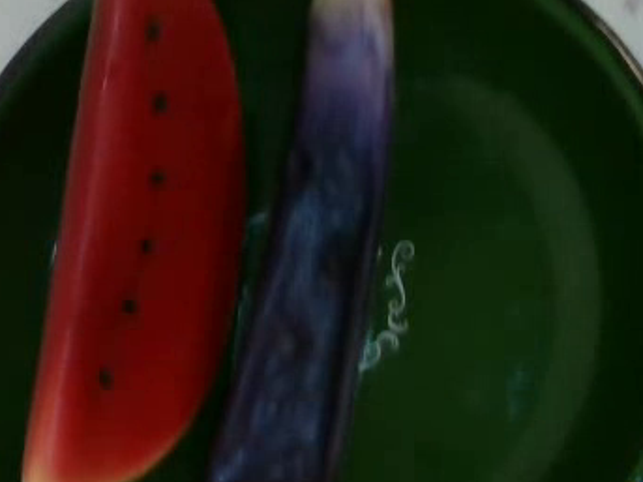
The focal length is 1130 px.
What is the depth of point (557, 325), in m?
0.336
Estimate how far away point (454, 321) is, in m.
0.343
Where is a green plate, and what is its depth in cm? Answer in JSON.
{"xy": [544, 257], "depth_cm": 33.8}
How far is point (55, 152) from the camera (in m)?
0.357
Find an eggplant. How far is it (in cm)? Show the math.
Pixel: (282, 437)
Edges: (260, 278), (368, 302)
Apparent size = √((368 - 260)² + (302 - 278)²) = 111 px
Real size ≈ 3.1 cm
Depth = focal length · real size / apparent size = 1130 · 3.1 / 111 = 31.6 cm
